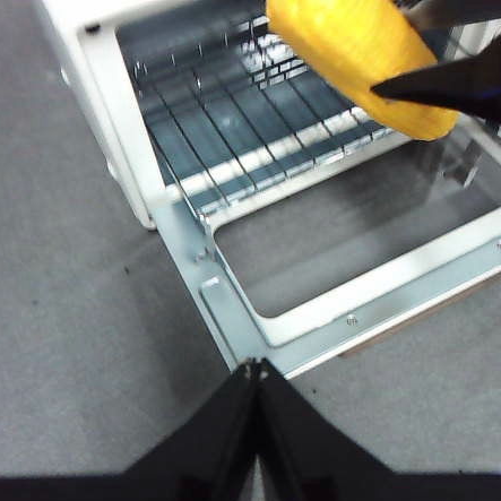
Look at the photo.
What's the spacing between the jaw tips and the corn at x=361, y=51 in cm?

Distance is 22.0 cm.

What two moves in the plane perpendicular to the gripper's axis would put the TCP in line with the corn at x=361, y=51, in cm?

Move 5.5 cm right and 8.5 cm up.

